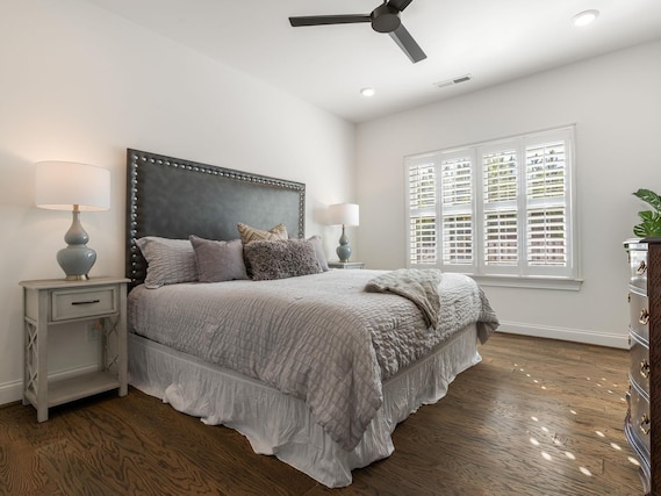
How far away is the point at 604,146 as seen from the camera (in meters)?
3.17

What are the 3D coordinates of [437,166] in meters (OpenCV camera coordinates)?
(1.39, -1.05, 4.30)

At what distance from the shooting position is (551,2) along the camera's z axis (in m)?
2.47

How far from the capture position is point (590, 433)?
172 centimetres

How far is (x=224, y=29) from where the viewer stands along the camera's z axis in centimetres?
287

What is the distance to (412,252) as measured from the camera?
454cm

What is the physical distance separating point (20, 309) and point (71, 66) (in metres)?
1.71

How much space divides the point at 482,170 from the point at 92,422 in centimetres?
416

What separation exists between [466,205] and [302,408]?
3301 millimetres

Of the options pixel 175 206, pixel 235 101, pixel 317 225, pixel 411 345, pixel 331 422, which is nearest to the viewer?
pixel 331 422

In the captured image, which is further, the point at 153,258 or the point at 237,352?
the point at 153,258

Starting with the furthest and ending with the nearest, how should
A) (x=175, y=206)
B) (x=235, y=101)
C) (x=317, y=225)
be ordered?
(x=317, y=225)
(x=235, y=101)
(x=175, y=206)

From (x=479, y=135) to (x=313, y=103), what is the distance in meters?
2.12

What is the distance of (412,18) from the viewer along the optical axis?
8.73 feet

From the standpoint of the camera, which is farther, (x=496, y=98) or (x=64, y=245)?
(x=496, y=98)

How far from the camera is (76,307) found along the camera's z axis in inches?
83.3

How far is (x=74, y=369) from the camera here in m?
2.48

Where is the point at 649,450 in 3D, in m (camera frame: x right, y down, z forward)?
(1.13, 0.71, 1.14)

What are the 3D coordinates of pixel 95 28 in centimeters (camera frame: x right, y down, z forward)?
(-175, -164, 260)

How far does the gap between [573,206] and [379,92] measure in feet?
8.11

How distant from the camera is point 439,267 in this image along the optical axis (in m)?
4.27

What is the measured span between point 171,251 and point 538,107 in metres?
3.89
